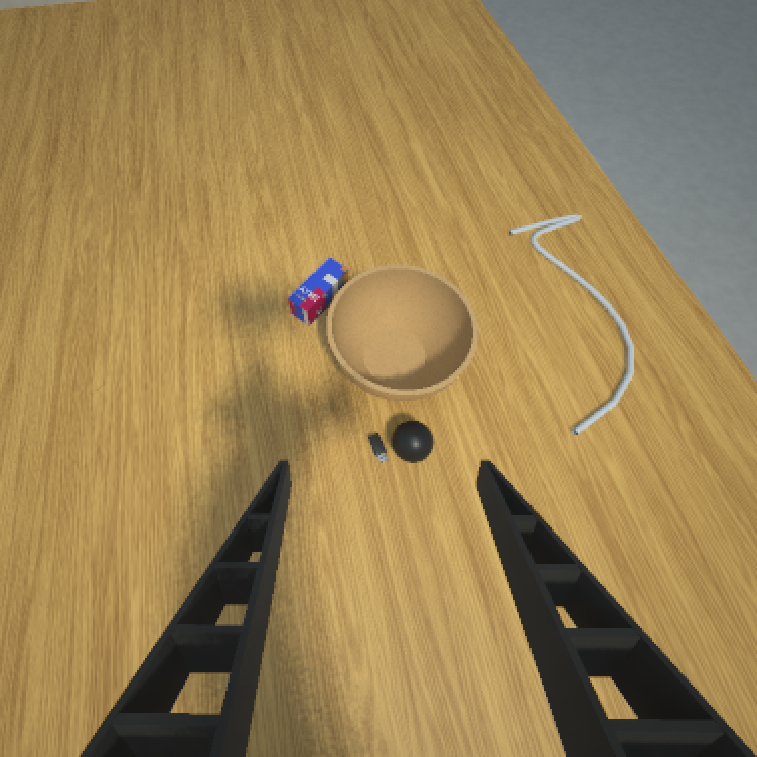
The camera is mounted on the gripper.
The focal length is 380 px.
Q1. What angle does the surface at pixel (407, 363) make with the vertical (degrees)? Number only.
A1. 90

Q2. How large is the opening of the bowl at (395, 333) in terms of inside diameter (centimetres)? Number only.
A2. 13.3

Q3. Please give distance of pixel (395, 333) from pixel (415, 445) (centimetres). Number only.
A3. 14.2

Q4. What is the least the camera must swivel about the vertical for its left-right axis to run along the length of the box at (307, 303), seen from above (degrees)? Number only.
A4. 54

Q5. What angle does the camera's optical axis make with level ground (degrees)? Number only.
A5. 66

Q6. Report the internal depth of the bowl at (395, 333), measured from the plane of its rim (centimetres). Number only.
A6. 6.6

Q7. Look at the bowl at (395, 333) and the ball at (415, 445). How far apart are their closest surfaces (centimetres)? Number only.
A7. 1.9

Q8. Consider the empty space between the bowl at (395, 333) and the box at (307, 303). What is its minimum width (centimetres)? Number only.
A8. 3.3

